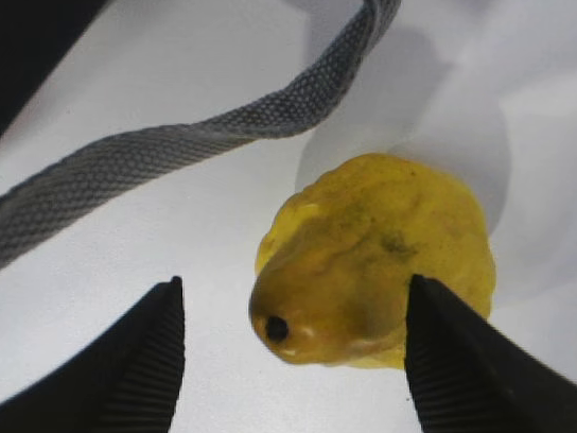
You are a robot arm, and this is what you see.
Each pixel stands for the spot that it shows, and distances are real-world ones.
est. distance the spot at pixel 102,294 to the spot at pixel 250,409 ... 84 millimeters
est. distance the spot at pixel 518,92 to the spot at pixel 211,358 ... 163 millimeters
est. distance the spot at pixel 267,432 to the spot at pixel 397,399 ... 59 millimeters
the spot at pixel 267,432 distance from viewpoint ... 231 millimeters
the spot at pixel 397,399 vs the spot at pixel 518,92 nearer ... the spot at pixel 518,92
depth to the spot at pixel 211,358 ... 231 millimeters
